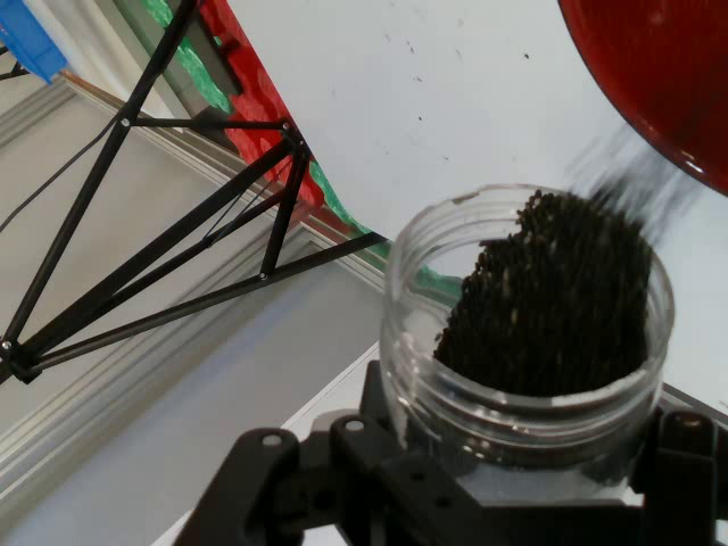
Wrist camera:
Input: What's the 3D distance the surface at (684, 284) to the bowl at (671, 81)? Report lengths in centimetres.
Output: ~19 centimetres
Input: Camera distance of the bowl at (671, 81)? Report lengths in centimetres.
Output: ~24 centimetres
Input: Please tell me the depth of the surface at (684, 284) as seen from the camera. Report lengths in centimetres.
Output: ~39 centimetres
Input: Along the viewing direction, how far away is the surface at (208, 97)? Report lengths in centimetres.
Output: ~113 centimetres
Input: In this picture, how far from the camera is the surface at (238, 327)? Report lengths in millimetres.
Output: ~1067 millimetres
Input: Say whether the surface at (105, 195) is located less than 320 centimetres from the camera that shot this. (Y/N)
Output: Y
